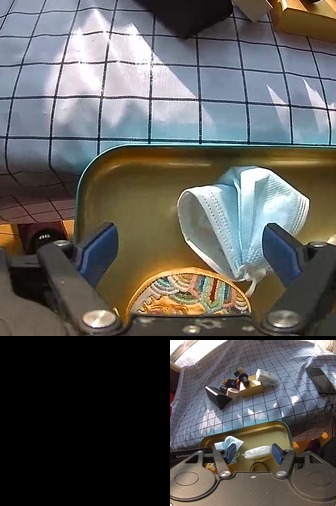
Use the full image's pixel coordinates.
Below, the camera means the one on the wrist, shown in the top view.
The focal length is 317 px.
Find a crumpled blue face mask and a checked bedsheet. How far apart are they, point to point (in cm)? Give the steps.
Crumpled blue face mask: pixel (245, 211), depth ≈ 20.9 cm
Checked bedsheet: pixel (17, 42), depth ≈ 25.2 cm
Difference across the image ≈ 24.7 cm
Depth difference = 25.2 - 20.9 = 4.3 cm
Distance = √(difference across the image² + depth difference²) = √(24.7² + 4.3²) = 25.1 cm
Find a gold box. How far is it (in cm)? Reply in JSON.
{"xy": [311, 10], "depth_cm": 27.6}
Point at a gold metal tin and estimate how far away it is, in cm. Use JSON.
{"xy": [143, 178], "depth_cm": 23.6}
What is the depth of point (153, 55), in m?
0.265
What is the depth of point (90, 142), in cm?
23.5
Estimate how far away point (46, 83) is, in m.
0.241
